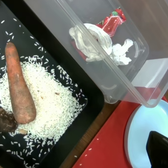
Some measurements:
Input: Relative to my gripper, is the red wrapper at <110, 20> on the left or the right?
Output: Right
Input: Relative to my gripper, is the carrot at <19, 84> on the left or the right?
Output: Left
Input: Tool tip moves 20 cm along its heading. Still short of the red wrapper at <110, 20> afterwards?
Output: Yep
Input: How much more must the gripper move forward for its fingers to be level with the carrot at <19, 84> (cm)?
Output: 14 cm
